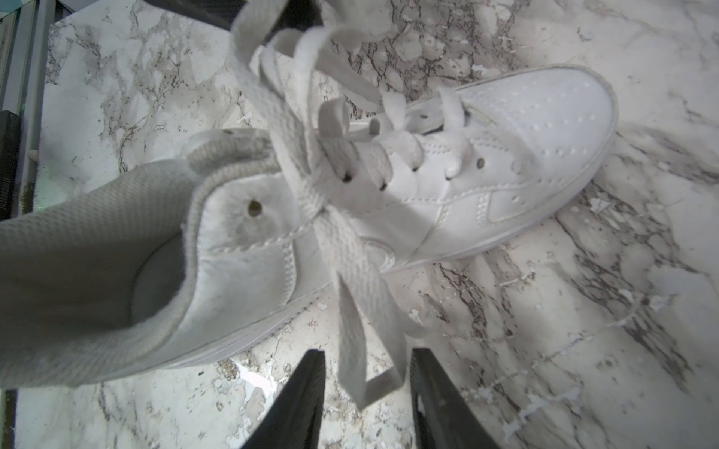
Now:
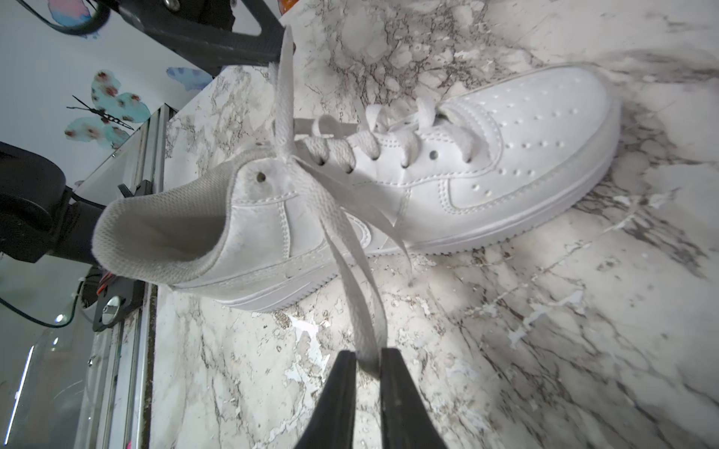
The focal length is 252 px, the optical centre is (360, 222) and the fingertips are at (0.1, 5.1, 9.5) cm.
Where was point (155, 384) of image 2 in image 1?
[19, 433]
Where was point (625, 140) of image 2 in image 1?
[635, 228]
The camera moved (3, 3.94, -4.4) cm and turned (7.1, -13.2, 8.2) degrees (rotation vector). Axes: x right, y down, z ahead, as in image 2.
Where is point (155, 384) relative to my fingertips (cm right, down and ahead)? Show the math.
Match in image 1: (19, 433)
Lens distortion: small, but non-square pixels can throw off triangulation
Depth by eye ≈ 23.5 cm
Right of the camera ≈ -19.3 cm
Down from the camera ≈ 14.1 cm
Offset = (right, down, depth) - fingertips = (-19.3, 14.1, 23.5) - (0.1, 5.1, 9.5) = (-19.4, 9.0, 14.0) cm
Between the fingers? no
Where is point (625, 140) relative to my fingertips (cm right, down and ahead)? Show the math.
Match in image 1: (635, 228)
Lens distortion: small
Corrected for the turn = (635, 228) rotated by (-7.1, 13.2, -8.2) degrees = (809, 208)
Shift in x = 809 - 625 = 184 px
Pixels from centre = 809 - 360 = 449 px
Depth = (focal length * move right - pixels from centre * move ahead) / shift = (252 * 3 - 449 * (-4.4)) / 184 = (756 - (-1975.6)) / 184 = 2731.6 / 184 = 14.8 cm
Right of the camera ≈ 15.6 cm
Down from the camera ≈ -4.6 cm
Offset = (right, down, depth) - fingertips = (15.6, -4.6, 14.8) - (0.1, 5.1, 9.5) = (15.5, -9.7, 5.3) cm
Between the fingers? no
